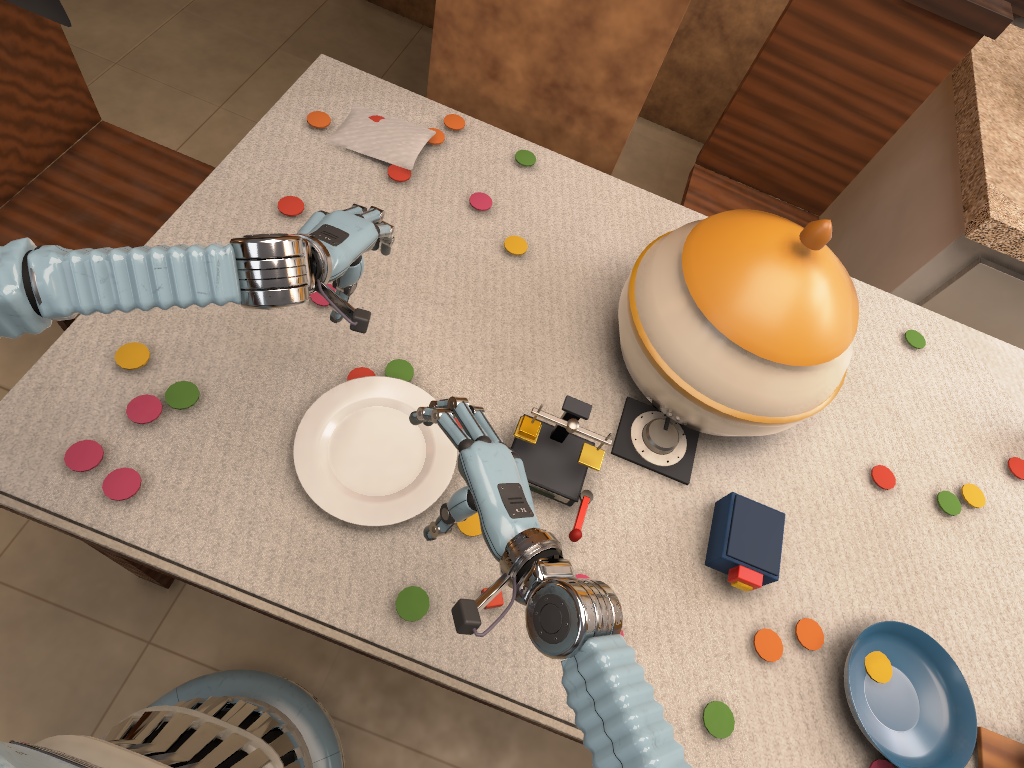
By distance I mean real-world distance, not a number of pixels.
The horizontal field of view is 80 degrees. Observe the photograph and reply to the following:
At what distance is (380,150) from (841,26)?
120.0 centimetres

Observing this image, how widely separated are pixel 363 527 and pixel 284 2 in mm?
2667

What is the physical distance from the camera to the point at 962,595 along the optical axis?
1.116 m

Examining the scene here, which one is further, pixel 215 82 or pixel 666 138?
pixel 666 138

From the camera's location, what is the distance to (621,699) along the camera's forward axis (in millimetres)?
489

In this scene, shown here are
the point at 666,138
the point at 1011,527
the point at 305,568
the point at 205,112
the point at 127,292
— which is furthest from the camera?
the point at 666,138

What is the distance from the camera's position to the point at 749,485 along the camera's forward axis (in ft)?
3.712

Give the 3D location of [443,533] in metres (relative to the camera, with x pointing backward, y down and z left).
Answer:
(-0.685, 0.166, 0.076)

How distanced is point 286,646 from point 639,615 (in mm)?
978

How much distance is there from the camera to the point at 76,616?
1460 millimetres

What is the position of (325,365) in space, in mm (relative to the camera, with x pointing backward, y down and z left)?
(-1066, -32, 323)

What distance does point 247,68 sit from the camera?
2441mm

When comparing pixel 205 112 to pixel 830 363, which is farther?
pixel 205 112

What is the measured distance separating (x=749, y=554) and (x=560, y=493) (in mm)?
319

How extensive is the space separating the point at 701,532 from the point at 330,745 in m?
0.869

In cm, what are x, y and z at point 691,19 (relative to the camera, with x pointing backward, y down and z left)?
(-242.3, -143.5, -70.7)

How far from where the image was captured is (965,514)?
3.947ft

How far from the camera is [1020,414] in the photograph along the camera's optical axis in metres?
1.364

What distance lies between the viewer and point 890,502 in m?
1.179

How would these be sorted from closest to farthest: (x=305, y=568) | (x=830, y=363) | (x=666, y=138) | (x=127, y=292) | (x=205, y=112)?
(x=127, y=292)
(x=305, y=568)
(x=830, y=363)
(x=205, y=112)
(x=666, y=138)

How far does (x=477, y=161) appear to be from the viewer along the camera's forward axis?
4.531 feet

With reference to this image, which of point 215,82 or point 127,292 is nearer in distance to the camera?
point 127,292

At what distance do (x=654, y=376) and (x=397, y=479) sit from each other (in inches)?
18.29
